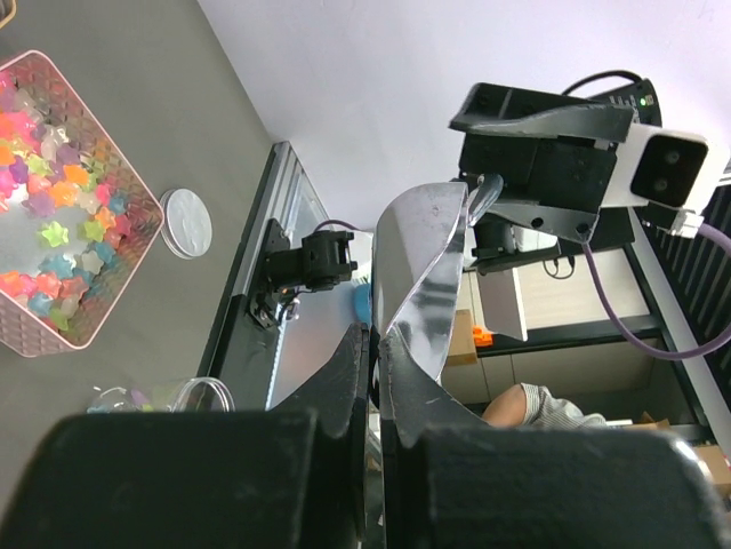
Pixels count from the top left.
From the camera, how far is the spot at [157, 328]? (Unit: centimetres) Answer in JSON.
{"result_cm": 48.2}

What's the range from the camera to the spot at [627, 272]? (Unit: centimetres) Answer in JSON.
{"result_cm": 401.5}

Judging from the image, how far is the spot at [244, 333] from the spot at [538, 294]? (Unit: centimetres) Answer in JSON.
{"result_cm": 370.6}

Find the real distance, not the image one, between the spot at [105, 277] and the spot at [8, 177]. (Unit: centimetres) Answer in JSON.
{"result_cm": 10.7}

